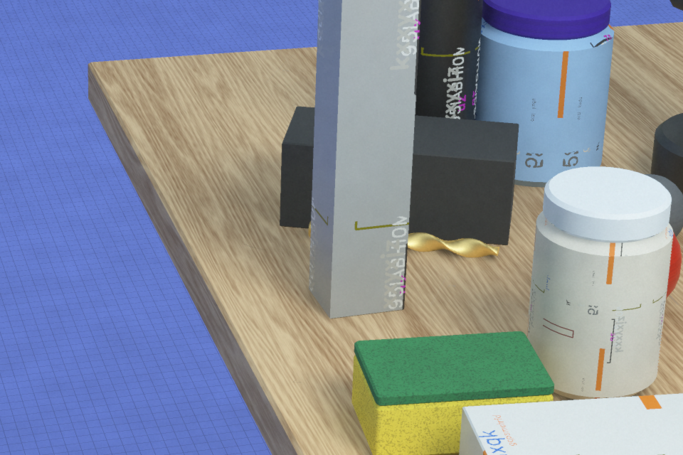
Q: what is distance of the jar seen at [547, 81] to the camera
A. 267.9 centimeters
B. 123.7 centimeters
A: B. 123.7 centimeters
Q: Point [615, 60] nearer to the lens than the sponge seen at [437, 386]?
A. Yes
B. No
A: B. No
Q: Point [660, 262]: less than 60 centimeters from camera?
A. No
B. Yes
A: A. No
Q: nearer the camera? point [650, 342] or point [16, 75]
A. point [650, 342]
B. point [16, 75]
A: A. point [650, 342]
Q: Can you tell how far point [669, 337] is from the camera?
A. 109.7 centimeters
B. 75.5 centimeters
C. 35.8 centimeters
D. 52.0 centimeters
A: A. 109.7 centimeters
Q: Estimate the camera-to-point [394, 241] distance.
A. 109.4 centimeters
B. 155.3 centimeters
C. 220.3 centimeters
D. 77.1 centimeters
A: A. 109.4 centimeters
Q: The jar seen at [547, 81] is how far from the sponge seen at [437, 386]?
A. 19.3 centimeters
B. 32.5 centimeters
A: B. 32.5 centimeters
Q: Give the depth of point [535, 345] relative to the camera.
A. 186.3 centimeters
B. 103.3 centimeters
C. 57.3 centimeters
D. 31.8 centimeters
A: B. 103.3 centimeters
